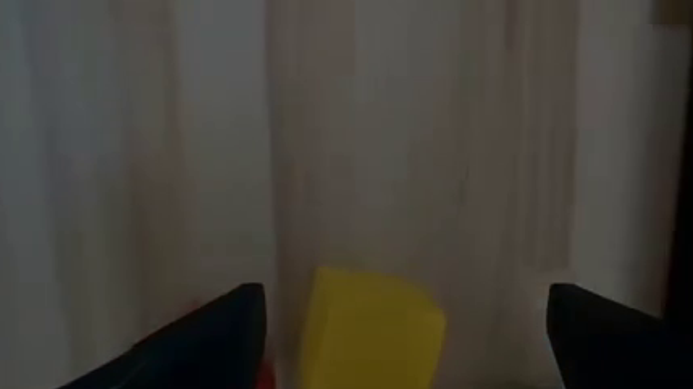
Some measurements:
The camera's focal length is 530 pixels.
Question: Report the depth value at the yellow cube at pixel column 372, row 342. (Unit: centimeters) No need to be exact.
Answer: 13

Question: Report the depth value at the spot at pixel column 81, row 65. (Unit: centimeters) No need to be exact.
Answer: 14

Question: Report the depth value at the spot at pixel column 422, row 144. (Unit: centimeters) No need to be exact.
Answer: 15

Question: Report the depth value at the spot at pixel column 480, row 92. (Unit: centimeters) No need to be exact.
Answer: 16

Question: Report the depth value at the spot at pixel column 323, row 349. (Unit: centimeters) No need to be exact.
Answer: 13

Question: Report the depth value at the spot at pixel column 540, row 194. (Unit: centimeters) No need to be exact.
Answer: 16

